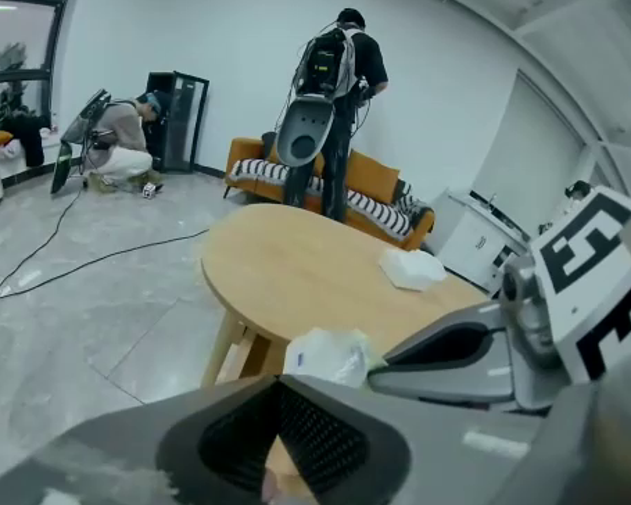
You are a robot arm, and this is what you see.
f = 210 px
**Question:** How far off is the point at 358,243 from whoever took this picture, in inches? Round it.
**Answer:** 23 inches

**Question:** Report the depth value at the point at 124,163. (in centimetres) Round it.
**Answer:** 106 centimetres

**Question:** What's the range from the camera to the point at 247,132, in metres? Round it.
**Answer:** 1.93 metres

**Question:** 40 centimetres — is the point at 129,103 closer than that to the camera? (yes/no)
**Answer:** no

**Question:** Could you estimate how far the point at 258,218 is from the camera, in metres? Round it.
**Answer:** 0.47 metres

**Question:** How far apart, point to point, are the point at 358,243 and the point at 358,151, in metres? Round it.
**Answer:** 1.72 metres

